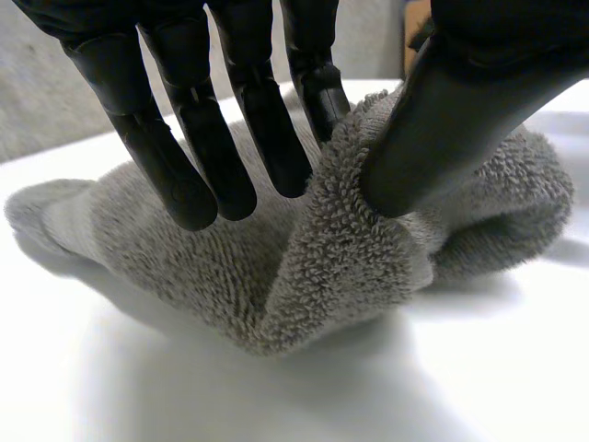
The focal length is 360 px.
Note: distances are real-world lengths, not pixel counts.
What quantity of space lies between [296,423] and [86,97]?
660 millimetres

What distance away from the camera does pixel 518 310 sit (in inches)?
8.90

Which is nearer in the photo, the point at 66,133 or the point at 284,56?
the point at 66,133

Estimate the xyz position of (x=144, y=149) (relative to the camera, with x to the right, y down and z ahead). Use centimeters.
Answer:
(-5.1, -2.5, 12.2)

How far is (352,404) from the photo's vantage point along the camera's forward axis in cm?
18.8

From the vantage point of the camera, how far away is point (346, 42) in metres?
1.067

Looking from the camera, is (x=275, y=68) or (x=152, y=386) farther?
(x=275, y=68)

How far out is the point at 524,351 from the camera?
203 mm

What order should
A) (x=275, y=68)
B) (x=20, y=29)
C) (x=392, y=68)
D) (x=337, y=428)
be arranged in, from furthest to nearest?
(x=392, y=68) > (x=275, y=68) > (x=20, y=29) > (x=337, y=428)

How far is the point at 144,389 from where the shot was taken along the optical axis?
0.199 metres

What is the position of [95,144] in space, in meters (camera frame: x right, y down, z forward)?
(-0.330, -0.132, 0.591)

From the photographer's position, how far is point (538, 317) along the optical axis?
221 millimetres

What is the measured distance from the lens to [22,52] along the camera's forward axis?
55.1cm

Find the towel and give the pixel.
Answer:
(231,267)

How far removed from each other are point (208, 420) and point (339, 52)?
3.520 ft

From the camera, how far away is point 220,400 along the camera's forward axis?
19.6 centimetres

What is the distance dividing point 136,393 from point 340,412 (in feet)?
0.368

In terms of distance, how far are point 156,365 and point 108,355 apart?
33mm
